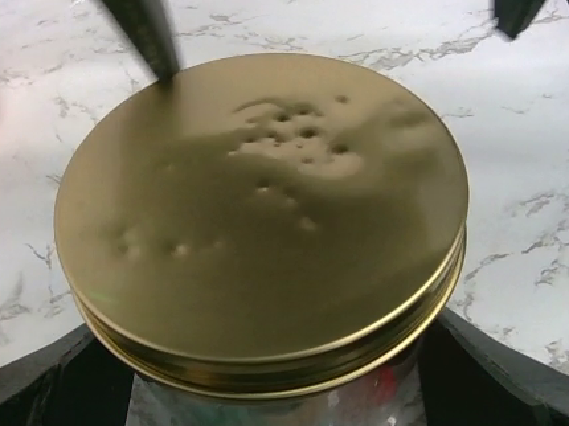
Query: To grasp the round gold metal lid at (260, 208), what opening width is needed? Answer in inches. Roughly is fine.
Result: around 3 in
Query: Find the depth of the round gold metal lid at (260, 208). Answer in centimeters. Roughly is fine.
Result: around 10 cm
